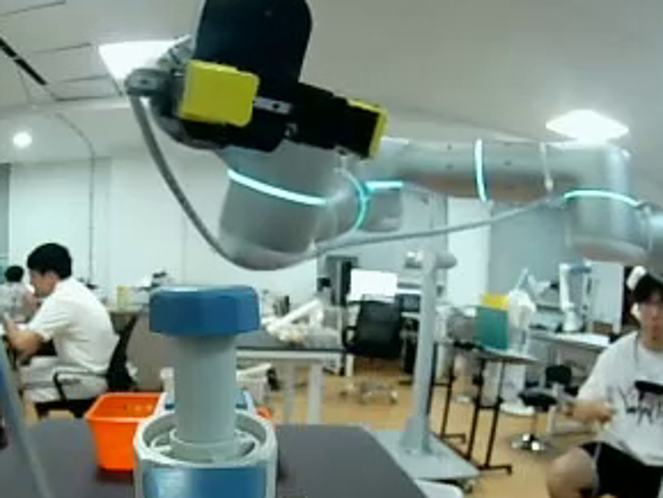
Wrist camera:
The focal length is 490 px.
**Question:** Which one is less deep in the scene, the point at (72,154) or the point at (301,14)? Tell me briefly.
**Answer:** Looks like the point at (301,14).

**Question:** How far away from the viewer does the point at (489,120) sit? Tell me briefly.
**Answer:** Maybe 4.50 metres.

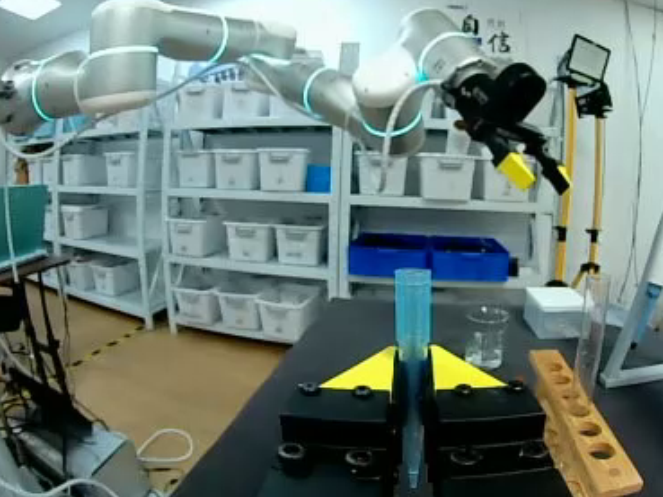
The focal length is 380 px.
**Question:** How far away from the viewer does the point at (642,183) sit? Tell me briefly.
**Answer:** Maybe 1.99 metres.

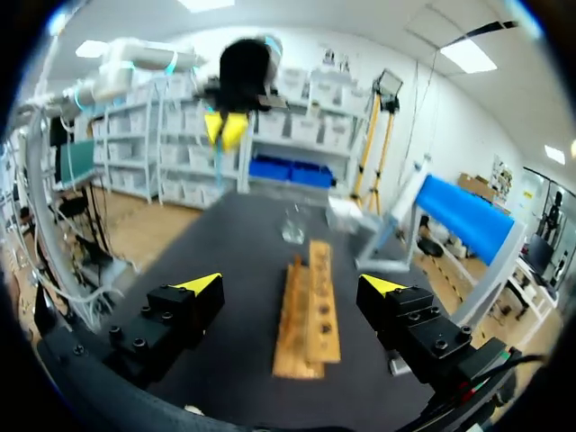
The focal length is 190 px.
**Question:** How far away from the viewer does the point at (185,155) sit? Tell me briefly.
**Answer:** Maybe 2.06 metres.

